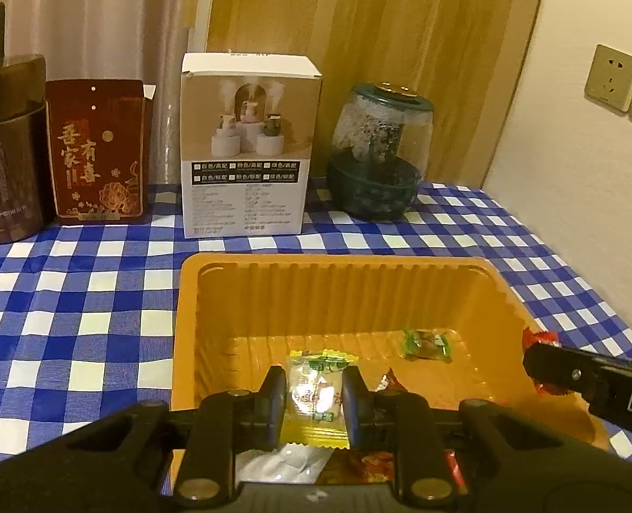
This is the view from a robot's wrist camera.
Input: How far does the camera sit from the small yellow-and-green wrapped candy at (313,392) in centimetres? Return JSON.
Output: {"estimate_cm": 13.9}
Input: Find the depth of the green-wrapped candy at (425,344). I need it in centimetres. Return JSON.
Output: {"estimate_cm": 32.7}
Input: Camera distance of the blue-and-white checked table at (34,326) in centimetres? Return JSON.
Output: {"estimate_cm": 27.3}
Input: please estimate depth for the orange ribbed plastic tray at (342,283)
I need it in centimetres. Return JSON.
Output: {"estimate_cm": 32.1}
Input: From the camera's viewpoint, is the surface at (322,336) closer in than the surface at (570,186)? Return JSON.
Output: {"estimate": true}
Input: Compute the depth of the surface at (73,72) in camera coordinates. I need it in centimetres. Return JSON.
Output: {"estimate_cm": 104.4}
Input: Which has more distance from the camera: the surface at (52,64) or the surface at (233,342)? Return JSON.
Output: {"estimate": "surface at (52,64)"}
